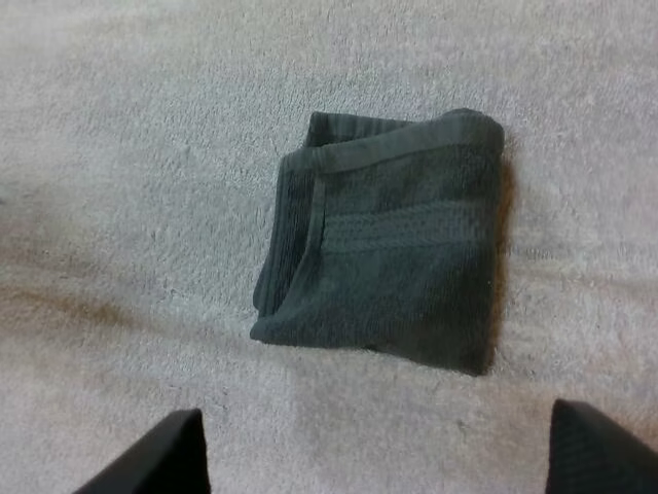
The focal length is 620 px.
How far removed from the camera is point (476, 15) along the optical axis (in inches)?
15.99

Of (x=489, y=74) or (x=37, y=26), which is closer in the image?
(x=489, y=74)

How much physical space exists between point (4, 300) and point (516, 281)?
40.8cm

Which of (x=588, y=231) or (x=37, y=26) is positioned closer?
(x=588, y=231)

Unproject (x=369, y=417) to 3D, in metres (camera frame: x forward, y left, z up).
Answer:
(0.372, -0.020, -0.095)

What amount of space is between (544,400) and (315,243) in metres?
0.169

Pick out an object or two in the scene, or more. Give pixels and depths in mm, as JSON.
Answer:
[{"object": "folded towel", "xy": [391, 242], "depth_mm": 388}]

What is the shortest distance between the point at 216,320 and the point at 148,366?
62 millimetres

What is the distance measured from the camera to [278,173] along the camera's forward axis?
0.440 metres

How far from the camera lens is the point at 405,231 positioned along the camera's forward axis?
15.19 inches

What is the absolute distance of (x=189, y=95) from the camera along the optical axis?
1.608 feet

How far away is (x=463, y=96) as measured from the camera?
15.61 inches

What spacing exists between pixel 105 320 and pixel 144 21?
0.253 meters

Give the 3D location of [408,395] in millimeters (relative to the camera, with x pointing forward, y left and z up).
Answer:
(366, -42, -81)

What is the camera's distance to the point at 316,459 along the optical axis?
0.379 meters

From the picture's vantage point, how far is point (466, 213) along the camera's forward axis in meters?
0.371

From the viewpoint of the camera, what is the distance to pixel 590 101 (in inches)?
14.35
